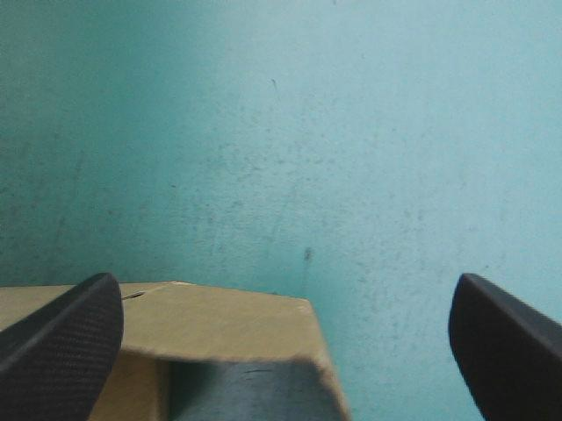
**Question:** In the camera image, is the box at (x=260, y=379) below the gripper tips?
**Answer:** Yes

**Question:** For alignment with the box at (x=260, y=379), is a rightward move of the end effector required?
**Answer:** No

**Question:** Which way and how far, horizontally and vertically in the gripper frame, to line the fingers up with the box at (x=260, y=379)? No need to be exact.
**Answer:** 1 inch left / 7 inches down

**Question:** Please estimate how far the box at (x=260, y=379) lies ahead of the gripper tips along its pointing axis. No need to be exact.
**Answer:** ~6 inches

